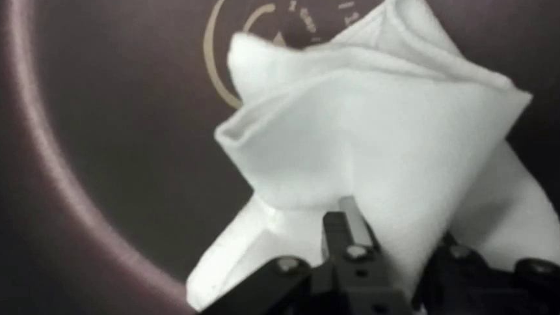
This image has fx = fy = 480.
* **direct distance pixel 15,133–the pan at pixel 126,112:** 5.2 centimetres
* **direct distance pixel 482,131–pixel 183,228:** 13.1 centimetres
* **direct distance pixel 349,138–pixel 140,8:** 10.4 centimetres
